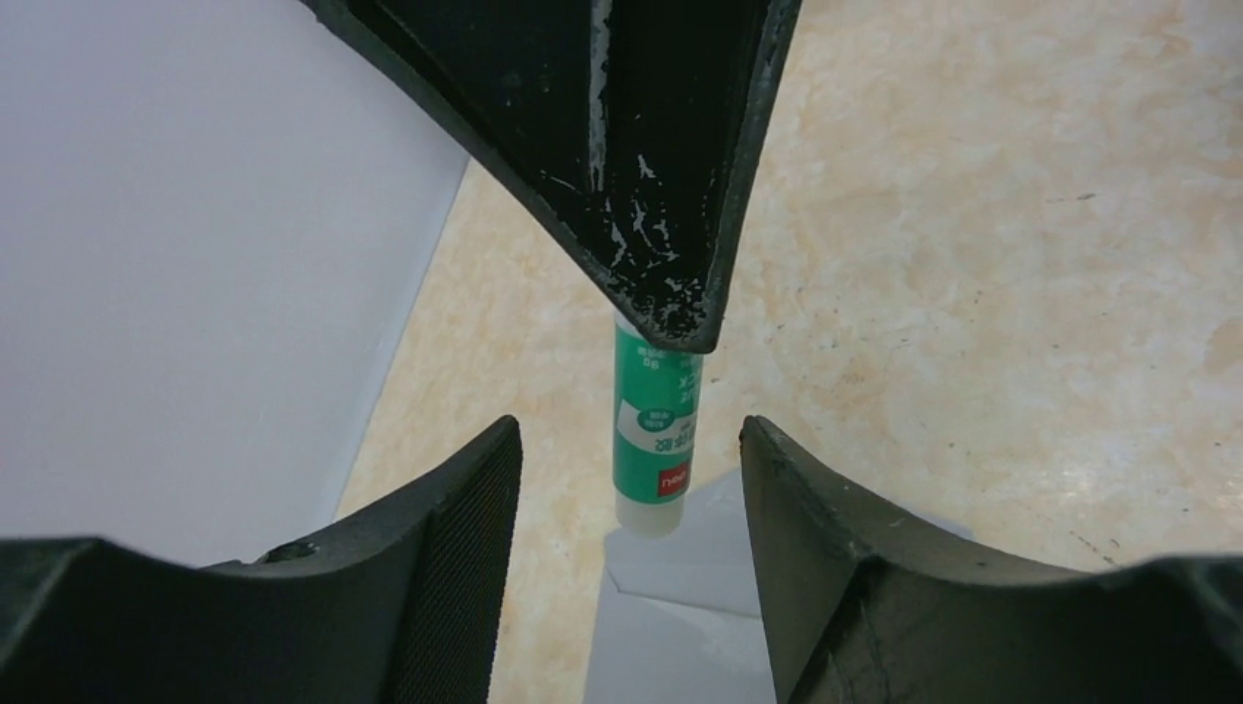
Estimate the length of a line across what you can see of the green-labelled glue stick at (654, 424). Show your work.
True size ≈ 1.8 cm
Edges: (615, 424), (695, 425)
Size in the image = sqrt((695 - 615)^2 + (425 - 424)^2) = 80 px
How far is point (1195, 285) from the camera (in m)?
0.30
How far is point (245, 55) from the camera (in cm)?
62.6
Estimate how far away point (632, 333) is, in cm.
12.6
